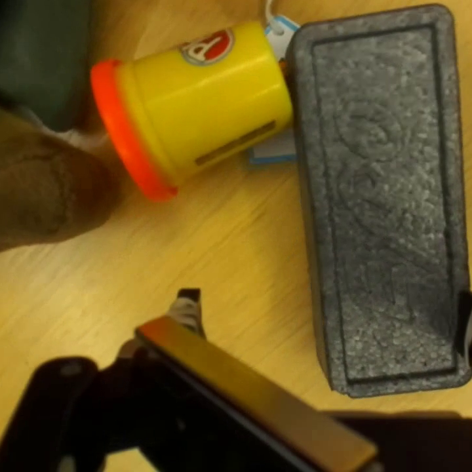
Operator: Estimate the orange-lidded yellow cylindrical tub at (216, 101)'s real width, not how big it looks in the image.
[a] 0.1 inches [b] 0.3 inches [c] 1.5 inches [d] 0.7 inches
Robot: c
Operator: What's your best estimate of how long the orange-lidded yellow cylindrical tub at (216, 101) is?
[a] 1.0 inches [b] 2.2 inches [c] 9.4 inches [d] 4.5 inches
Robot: b
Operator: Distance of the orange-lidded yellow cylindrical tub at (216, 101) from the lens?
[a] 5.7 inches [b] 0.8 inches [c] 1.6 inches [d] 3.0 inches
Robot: a
